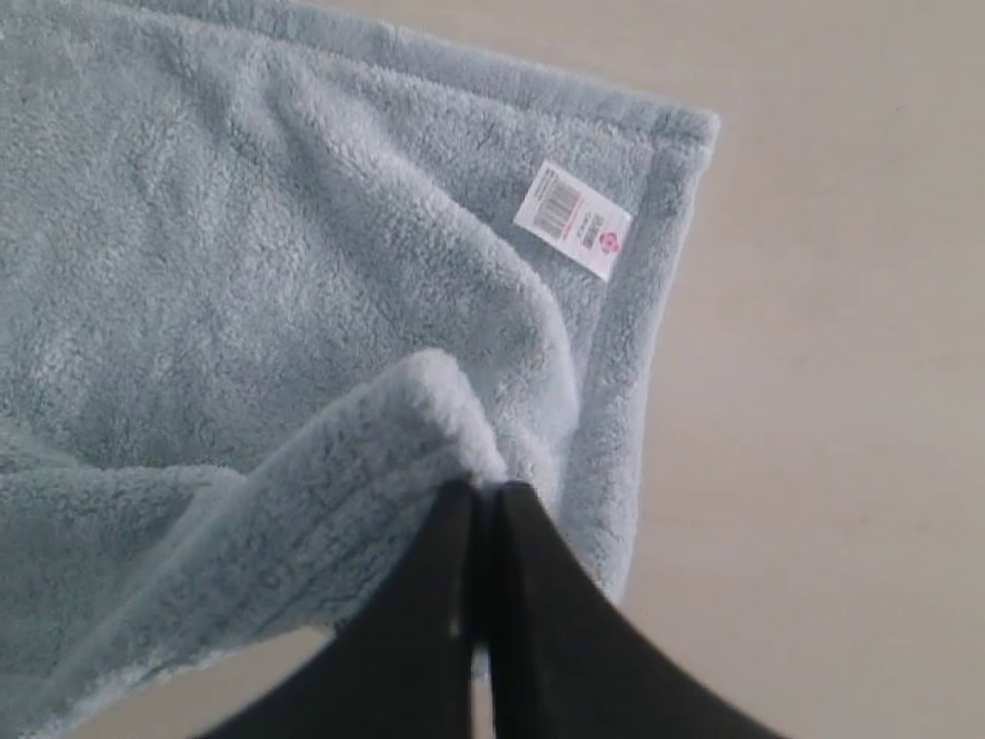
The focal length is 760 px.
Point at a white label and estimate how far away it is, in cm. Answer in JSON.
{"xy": [573, 220], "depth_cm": 31.8}
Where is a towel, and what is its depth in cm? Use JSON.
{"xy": [233, 277], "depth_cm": 29.9}
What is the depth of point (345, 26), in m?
0.329
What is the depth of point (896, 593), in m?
0.295
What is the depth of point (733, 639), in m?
0.289
